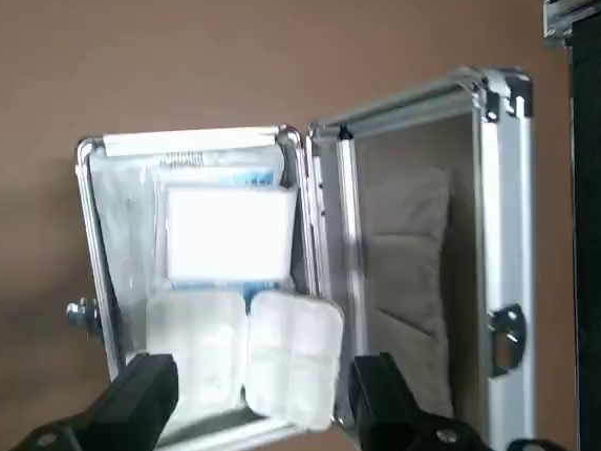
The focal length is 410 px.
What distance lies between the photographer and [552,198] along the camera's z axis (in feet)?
1.942

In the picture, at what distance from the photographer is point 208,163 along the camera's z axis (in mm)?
308

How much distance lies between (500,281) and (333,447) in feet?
1.258

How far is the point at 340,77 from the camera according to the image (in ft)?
1.500

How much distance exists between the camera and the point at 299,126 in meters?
0.443

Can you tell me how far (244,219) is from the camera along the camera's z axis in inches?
12.58

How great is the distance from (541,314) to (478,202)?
0.522 m

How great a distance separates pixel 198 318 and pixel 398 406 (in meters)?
0.235

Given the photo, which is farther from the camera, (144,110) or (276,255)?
(144,110)

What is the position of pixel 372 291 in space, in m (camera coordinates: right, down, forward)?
(0.056, 0.051, 0.314)

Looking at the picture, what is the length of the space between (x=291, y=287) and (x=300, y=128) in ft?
0.615

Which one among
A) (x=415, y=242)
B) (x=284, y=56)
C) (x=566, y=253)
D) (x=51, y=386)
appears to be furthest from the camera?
(x=566, y=253)

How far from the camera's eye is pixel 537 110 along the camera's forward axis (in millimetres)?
571

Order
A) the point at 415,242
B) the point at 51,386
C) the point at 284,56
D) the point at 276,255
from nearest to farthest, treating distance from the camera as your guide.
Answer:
the point at 415,242, the point at 276,255, the point at 51,386, the point at 284,56

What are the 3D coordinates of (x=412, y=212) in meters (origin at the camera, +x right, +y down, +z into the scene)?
(0.071, -0.008, 0.260)

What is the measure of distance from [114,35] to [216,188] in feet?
0.627

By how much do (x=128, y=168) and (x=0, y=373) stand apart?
0.760 ft

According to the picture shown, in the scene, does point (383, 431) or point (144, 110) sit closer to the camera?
point (383, 431)

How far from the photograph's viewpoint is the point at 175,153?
0.957 ft

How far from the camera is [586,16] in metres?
0.577

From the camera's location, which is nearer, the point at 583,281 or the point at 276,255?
the point at 276,255

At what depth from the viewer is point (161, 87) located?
388 mm

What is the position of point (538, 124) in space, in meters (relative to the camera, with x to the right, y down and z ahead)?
(0.332, -0.141, 0.574)
